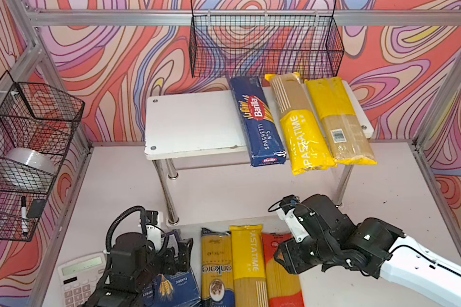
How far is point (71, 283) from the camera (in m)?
0.886
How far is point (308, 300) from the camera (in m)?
0.886
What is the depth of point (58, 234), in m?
1.059
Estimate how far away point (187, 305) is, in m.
0.822
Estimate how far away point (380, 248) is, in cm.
52.4
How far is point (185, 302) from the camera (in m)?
0.811
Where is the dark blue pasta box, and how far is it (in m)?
(166, 297), 0.819 m
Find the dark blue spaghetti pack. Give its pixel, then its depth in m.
(265, 141), 0.699 m
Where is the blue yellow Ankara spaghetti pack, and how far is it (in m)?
(218, 295), 0.867 m
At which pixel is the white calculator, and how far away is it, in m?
(78, 277), 0.894 m
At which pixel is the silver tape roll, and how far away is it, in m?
(46, 164), 0.748 m
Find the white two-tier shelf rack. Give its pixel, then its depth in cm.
(198, 146), 74.1 cm
